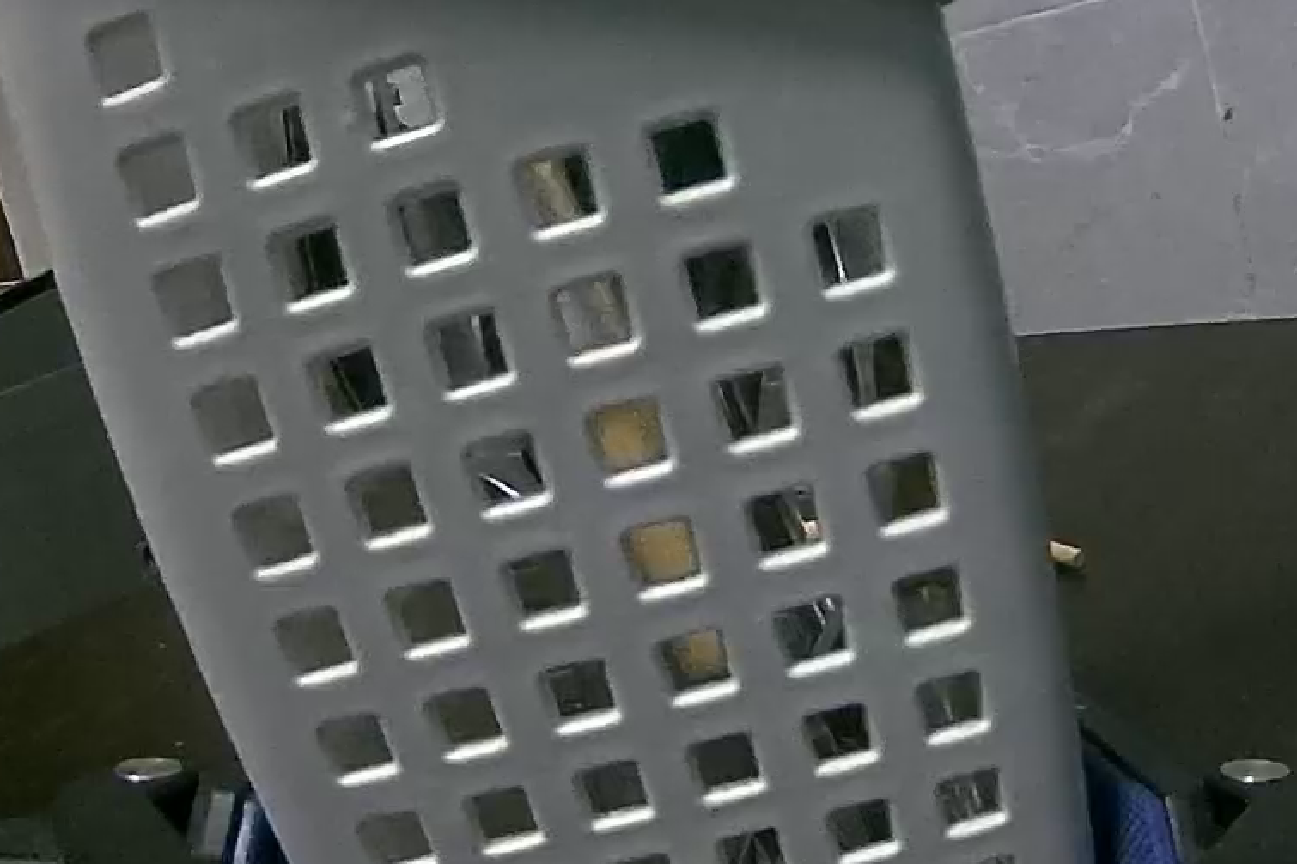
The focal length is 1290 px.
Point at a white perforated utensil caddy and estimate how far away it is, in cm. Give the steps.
Pixel: (531, 291)
Edge pixels: (140, 514), (1013, 372)
Span in pixels = √((1013 − 140)² + (514 − 372)²) = 884 px
Actual span ≈ 6.7 cm
Depth = focal length × actual span ÷ span in pixels = 1290 × 6.7 ÷ 884 = 9.8 cm
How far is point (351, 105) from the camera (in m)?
0.086
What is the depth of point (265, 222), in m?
0.088
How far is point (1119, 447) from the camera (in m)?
0.397
